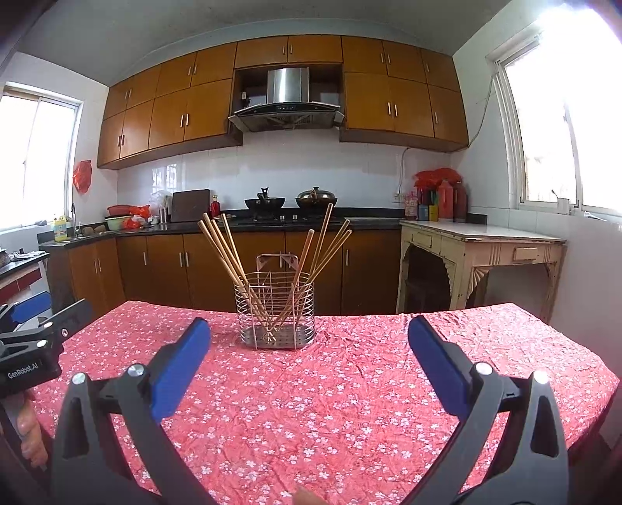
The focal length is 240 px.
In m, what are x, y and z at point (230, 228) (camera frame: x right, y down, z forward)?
(-0.514, -0.163, 1.476)

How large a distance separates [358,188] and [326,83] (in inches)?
40.93

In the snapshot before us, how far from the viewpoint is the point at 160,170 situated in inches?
76.50

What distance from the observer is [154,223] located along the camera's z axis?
193.6 cm

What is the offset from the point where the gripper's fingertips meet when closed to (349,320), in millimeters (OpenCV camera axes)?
(89, 116, 394)

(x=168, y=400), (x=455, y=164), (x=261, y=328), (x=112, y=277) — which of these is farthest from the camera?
(x=455, y=164)

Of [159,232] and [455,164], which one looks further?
[455,164]

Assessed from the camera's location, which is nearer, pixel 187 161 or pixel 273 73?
pixel 273 73

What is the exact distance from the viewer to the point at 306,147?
6.255ft

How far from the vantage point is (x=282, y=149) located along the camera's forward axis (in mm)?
1910

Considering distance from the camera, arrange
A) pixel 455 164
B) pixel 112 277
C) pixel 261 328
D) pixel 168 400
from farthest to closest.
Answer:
1. pixel 455 164
2. pixel 112 277
3. pixel 261 328
4. pixel 168 400

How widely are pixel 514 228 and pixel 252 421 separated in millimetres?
1722

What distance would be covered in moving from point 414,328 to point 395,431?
0.719 feet

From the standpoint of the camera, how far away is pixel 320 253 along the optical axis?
1508 mm

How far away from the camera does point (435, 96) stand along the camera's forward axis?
1.453 m

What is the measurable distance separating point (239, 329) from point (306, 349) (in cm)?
15.7

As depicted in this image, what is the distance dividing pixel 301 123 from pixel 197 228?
45.46 inches

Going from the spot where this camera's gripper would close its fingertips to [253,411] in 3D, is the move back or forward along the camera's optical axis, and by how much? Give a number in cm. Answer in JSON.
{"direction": "forward", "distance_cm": 12.7}

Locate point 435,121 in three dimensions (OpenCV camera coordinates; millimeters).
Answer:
(997, -1053, 1502)

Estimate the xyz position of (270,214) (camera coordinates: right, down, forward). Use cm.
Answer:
(-28.6, -28.2, 170.9)

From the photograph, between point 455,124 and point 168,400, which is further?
point 455,124

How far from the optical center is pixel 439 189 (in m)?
1.632

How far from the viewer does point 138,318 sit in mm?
467

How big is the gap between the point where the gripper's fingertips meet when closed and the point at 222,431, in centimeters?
22.6

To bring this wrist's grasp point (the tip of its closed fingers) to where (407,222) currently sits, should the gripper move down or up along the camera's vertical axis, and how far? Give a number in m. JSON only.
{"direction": "up", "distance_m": 0.217}

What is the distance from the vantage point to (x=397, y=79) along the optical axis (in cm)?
143.7

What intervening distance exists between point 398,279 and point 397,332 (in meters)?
1.168
